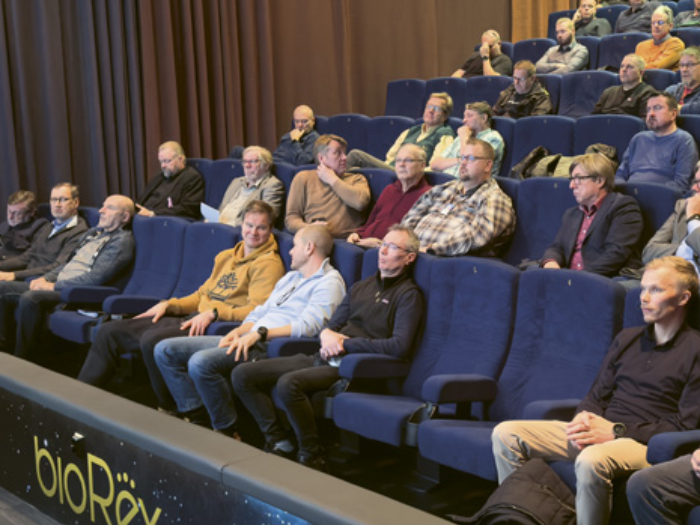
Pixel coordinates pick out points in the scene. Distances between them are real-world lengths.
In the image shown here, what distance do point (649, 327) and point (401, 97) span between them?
444 centimetres

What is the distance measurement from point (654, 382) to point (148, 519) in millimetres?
1336

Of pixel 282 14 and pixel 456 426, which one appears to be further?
pixel 282 14

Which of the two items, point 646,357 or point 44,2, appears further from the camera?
point 44,2

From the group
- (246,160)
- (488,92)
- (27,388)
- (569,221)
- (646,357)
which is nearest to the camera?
(646,357)

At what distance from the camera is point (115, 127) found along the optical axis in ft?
21.5

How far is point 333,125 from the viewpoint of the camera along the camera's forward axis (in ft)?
20.8

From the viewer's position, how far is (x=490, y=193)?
13.1 ft

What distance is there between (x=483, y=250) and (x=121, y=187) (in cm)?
331

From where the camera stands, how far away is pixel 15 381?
3.23m

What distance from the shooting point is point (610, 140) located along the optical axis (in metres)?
4.51

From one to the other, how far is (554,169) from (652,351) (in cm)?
203

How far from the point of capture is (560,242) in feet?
12.2

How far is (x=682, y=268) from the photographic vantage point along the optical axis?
2.56 meters

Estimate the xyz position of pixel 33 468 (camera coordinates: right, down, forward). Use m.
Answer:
(-0.94, 0.62, 3.25)

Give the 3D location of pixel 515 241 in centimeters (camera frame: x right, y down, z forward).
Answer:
(67, -8, 403)

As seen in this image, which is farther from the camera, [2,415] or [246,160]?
[246,160]

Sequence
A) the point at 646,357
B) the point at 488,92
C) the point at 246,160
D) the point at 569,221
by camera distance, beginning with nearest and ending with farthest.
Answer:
the point at 646,357
the point at 569,221
the point at 246,160
the point at 488,92

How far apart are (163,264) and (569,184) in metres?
1.96

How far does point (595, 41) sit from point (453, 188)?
109 inches

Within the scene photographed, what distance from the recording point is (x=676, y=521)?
2162 millimetres

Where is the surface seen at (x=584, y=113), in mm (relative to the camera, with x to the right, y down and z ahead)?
(1302, -828, 5443)

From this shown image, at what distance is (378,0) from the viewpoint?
25.5 feet
